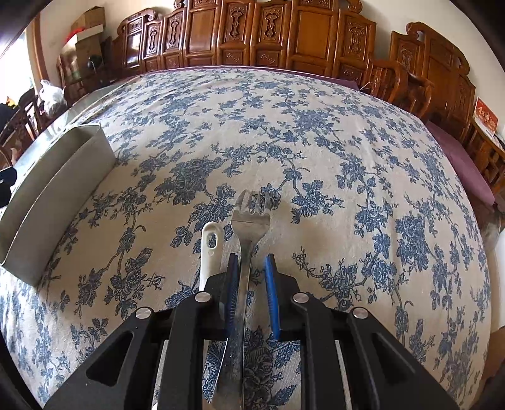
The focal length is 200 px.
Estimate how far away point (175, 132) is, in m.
0.230
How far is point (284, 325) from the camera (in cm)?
6.7
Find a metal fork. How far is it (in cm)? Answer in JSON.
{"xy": [249, 226], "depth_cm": 13.0}
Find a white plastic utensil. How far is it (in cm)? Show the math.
Location: (209, 255)
Edges: (200, 256), (221, 257)
Size in pixels = √((221 − 200)² + (257 − 256)²) = 21 px
Physical size ≈ 1.4 cm
Depth = focal length × physical size / size in pixels = 200 × 1.4 / 21 = 13.3 cm
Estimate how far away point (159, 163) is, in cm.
19.3
